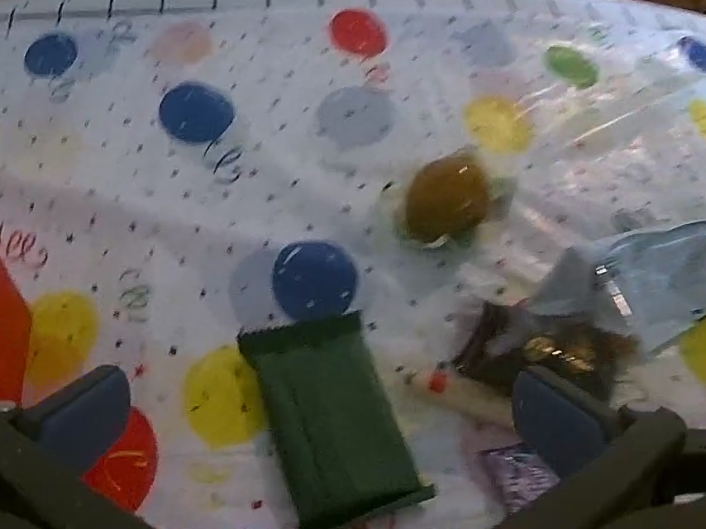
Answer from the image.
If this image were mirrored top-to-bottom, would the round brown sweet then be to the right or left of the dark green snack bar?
right
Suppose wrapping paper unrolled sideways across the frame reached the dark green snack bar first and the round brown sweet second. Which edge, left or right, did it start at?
left
